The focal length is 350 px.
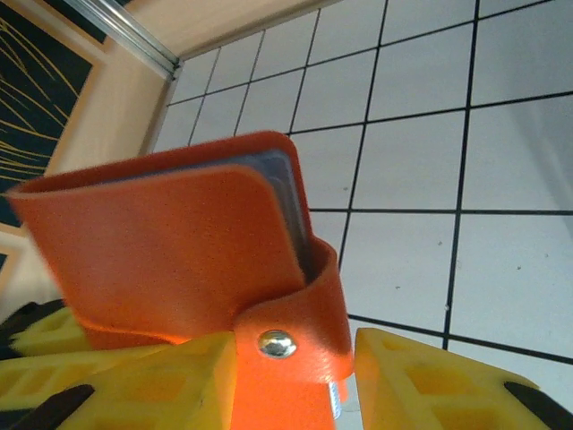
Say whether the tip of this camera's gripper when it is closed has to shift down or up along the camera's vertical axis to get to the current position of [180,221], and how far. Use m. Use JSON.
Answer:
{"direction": "up", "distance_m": 0.034}

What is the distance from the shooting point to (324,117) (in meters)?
0.412

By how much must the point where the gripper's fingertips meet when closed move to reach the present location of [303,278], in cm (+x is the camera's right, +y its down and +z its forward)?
(0.2, -2.0, -0.5)

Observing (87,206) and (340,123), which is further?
(340,123)

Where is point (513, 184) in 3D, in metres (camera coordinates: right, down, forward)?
(0.178, -0.026, 0.275)

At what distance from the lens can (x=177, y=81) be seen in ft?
2.150

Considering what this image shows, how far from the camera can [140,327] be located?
9.8 centimetres

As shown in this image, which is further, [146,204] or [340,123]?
[340,123]

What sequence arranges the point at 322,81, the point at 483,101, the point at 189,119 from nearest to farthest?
the point at 483,101 → the point at 322,81 → the point at 189,119

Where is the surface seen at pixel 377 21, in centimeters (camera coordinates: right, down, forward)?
(10.9, -23.5, 41.8)

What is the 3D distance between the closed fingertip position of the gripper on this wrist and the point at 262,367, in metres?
0.015

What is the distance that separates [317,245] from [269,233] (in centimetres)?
2.4

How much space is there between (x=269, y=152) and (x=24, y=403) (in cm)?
9.1

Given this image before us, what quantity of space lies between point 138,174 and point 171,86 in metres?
0.668

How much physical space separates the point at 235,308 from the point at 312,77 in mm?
413

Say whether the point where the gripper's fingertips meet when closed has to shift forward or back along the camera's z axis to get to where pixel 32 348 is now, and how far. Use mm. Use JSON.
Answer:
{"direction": "forward", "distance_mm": 24}

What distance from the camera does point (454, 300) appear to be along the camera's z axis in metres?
0.271

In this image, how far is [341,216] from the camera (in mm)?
354

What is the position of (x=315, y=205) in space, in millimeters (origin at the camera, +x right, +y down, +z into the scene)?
(31, -14, 376)

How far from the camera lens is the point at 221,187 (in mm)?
72

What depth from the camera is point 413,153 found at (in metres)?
0.333

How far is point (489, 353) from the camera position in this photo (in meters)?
0.246

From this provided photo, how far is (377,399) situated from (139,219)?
6.3 centimetres

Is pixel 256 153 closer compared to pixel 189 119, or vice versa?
pixel 256 153

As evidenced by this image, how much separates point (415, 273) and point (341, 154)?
5.97 inches

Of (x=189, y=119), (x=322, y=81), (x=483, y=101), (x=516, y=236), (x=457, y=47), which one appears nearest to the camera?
(x=516, y=236)

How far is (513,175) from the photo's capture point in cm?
27.7
